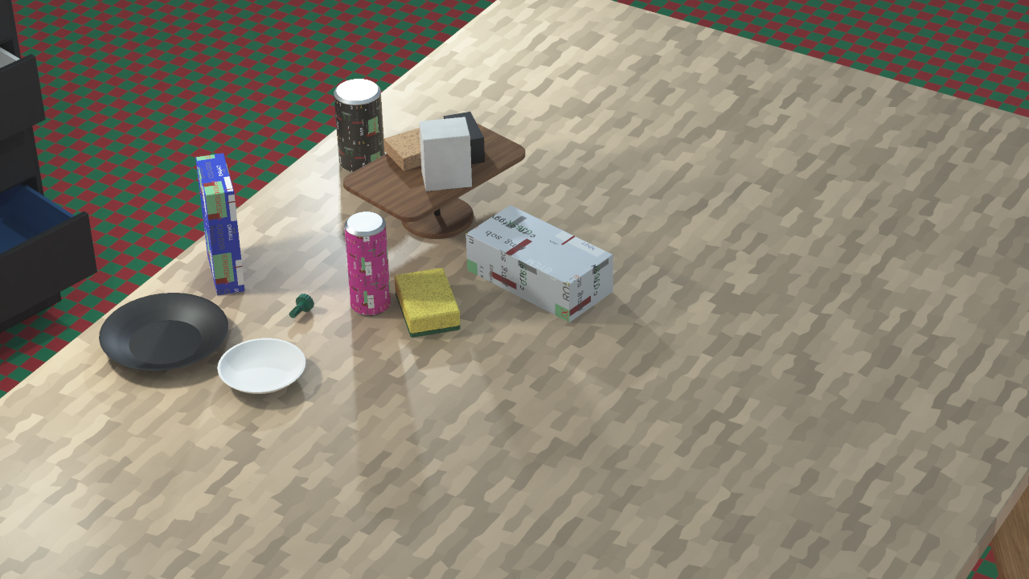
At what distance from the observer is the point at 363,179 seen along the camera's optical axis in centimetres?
315.6

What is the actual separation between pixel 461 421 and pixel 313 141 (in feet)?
7.081

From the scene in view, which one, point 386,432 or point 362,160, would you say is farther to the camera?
point 362,160

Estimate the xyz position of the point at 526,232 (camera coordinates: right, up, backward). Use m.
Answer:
(0.016, 0.075, -3.094)

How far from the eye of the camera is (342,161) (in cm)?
332.7

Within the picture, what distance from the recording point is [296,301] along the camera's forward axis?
3061 millimetres

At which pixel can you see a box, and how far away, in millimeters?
(539, 263), 3037 millimeters

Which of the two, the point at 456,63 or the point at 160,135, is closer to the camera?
the point at 456,63

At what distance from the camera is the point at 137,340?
301.6 cm

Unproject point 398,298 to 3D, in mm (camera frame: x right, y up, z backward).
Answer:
(-153, -12, -3075)

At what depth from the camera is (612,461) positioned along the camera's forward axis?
110.63 inches

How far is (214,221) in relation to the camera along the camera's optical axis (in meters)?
3.029

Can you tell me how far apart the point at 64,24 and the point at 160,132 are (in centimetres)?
54.6

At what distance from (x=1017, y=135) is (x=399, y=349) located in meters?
0.997

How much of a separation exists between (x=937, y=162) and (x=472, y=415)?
2.805 ft

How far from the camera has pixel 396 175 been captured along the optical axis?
3.162 meters

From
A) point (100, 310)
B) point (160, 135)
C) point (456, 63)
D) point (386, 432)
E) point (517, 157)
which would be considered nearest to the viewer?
point (386, 432)

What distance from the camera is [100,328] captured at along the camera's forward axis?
3.008 meters
